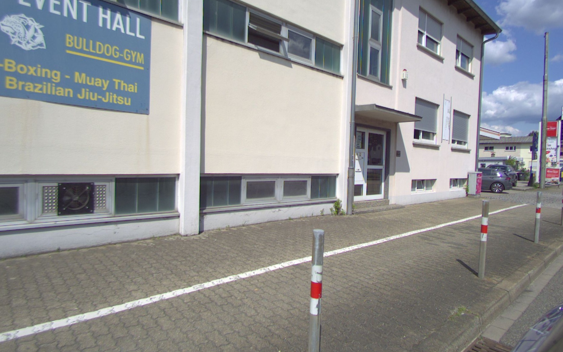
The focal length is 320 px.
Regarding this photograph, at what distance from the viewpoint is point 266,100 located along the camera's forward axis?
261 inches

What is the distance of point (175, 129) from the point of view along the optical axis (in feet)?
17.8

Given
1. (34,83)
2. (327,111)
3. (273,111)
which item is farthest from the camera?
(327,111)

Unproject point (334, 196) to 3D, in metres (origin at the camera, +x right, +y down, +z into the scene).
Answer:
(1.39, 0.51, 8.31)

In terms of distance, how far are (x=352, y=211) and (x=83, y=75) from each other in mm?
6312

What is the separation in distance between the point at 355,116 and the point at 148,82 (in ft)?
18.0

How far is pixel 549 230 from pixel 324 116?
570 cm

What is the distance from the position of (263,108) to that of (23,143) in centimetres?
396

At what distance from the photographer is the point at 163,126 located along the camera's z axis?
5268 millimetres

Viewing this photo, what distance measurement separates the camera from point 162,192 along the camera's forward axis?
17.4ft

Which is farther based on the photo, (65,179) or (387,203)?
(387,203)

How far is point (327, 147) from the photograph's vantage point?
7.96m

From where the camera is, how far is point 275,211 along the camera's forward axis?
6928mm

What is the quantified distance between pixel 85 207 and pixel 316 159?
16.0 ft

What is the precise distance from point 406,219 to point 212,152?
4955 millimetres

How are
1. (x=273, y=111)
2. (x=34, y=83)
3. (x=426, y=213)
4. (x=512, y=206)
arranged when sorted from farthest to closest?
1. (x=512, y=206)
2. (x=426, y=213)
3. (x=273, y=111)
4. (x=34, y=83)

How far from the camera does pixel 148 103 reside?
507cm

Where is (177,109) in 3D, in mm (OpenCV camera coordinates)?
(-1753, -1091, 5416)

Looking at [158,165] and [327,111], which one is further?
[327,111]

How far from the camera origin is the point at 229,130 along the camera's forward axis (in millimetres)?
6102

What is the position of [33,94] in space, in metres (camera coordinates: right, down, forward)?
(-3.19, -1.02, 4.13)

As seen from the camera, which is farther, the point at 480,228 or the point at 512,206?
the point at 512,206

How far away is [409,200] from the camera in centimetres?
1076
